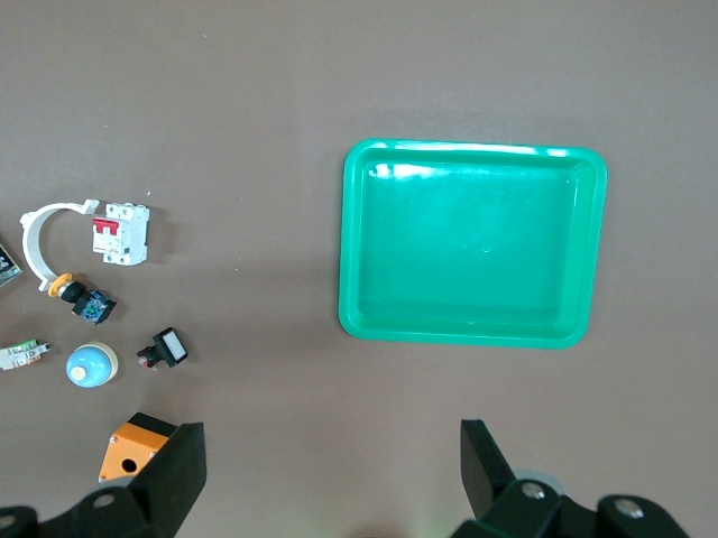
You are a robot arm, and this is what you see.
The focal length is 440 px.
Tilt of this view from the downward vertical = 10°
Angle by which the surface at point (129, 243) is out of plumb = 3°
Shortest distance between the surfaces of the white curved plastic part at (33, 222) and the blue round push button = 9.2 cm
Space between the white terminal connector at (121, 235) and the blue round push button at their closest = 13.6 cm
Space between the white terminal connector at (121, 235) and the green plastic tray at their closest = 26.3 cm
